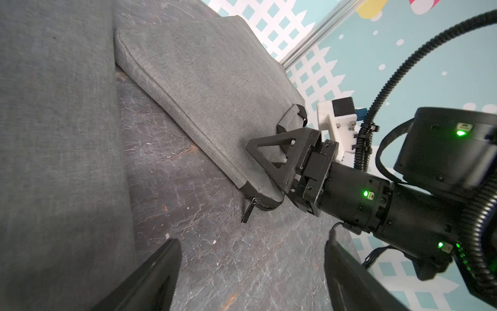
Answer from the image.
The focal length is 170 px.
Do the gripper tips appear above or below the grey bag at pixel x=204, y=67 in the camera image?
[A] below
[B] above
A
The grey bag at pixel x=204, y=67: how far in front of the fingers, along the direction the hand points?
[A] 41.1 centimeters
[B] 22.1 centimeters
B
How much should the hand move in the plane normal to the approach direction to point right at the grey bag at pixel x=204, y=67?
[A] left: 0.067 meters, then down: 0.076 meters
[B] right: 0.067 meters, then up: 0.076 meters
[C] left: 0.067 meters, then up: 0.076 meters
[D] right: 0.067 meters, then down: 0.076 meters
C
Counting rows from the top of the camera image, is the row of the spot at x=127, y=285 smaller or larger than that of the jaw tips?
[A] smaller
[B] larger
B
